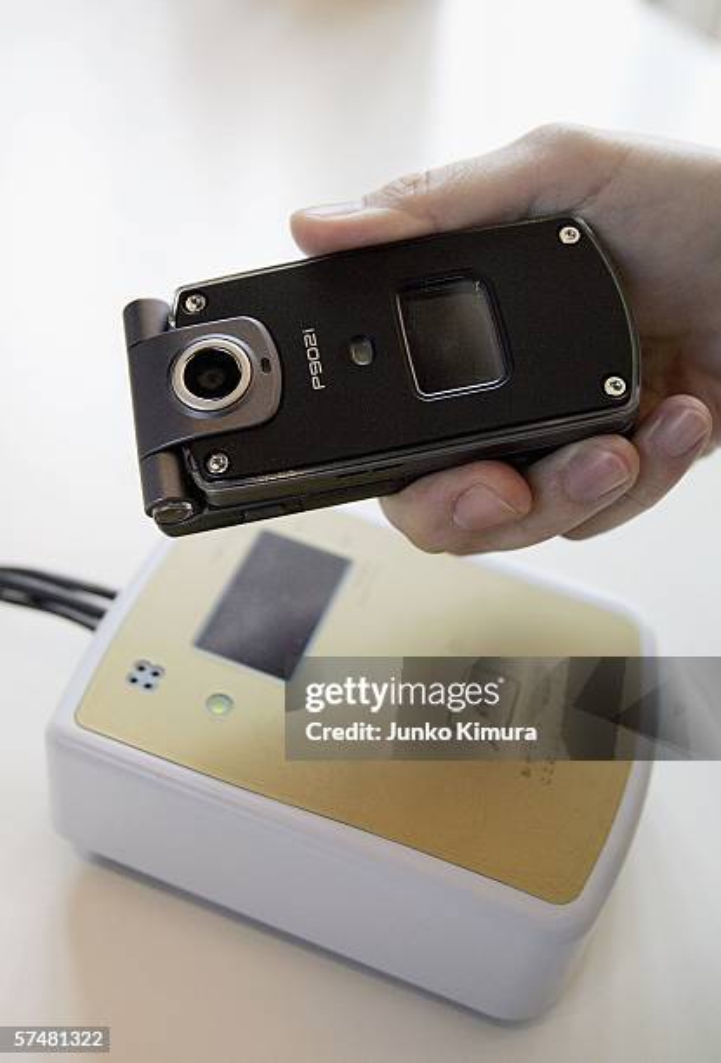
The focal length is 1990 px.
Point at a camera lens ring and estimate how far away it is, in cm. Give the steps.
Location: (221, 355)
Opposite edges: (176, 396), (245, 349)
Apparent span = √((245 - 176)² + (396 - 349)²) = 83 px
True span ≈ 1.8 cm
Distance = focal length · true span / apparent span = 1990 · 1.8 / 83 = 43.2 cm
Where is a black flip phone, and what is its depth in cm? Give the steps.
Location: (376, 370)
Opposite edges: (136, 426), (629, 315)
Apparent span = √((629 - 136)² + (426 - 315)²) = 505 px
True span ≈ 10.7 cm
Distance = focal length · true span / apparent span = 1990 · 10.7 / 505 = 42.2 cm
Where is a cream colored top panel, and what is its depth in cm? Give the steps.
Location: (374, 620)
Opposite edges: (124, 626), (624, 782)
Apparent span = √((624 - 124)² + (782 - 626)²) = 524 px
True span ≈ 11.5 cm
Distance = focal length · true span / apparent span = 1990 · 11.5 / 524 = 43.7 cm
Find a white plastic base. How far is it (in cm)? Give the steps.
Location: (325, 867)
Opposite edges: (49, 763), (570, 961)
Apparent span = √((570 - 49)² + (961 - 763)²) = 557 px
True span ≈ 11.9 cm
Distance = focal length · true span / apparent span = 1990 · 11.9 / 557 = 42.5 cm
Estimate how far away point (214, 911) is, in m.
0.45
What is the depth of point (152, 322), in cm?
42.8
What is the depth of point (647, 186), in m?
0.46
